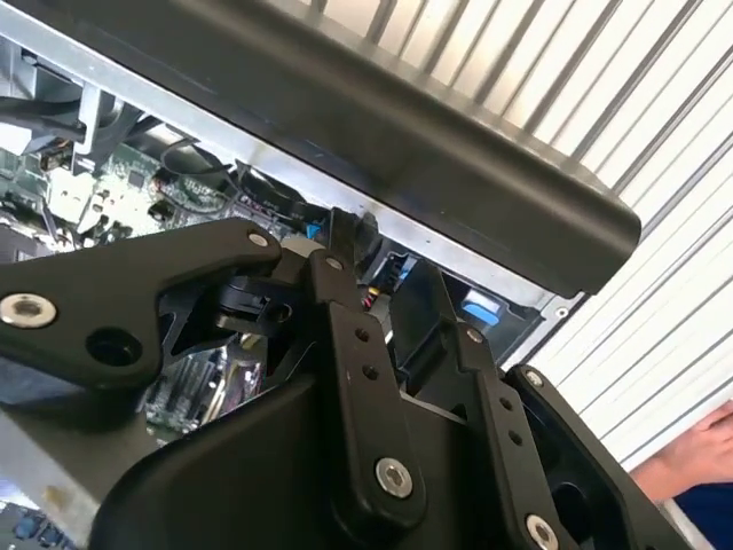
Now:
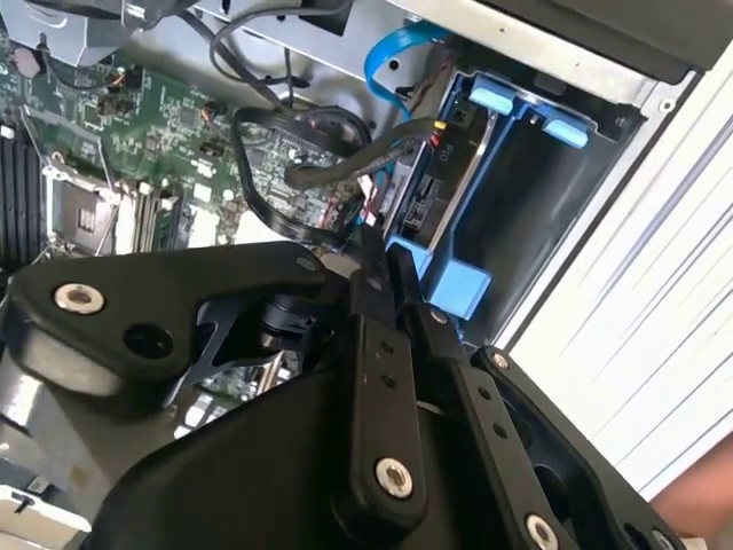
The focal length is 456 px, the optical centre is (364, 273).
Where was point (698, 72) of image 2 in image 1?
[586, 293]
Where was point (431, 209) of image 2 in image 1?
hidden
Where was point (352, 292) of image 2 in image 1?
on the gripper
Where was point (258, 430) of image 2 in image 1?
on the gripper
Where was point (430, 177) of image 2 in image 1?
hidden
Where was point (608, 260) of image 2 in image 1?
hidden
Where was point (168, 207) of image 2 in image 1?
hidden
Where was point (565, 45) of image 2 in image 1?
[481, 260]
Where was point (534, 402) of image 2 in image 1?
on the gripper
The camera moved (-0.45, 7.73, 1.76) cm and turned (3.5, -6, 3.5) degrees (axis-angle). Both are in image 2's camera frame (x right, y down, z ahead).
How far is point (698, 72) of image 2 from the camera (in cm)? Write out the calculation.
In image 1: (586, 293)
Lens distortion: small
With the camera's turn undone = (586, 293) rotated by (-3.5, 6, -3.5) degrees = (651, 307)
Parallax in y = 307 - 72 = 235 px
Pixels from centre = 307 - 273 = 34 px
Depth = (focal length * move down - pixels from centre * move ahead) / parallax = (456 * 7.73 - 34 * 1.76) / 235 = (3524.88 - 59.84) / 235 = 3465.04 / 235 = 14.7 cm
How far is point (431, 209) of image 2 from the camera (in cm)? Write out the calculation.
In image 1: hidden, so can't triangulate
Depth ~ 20.1 cm
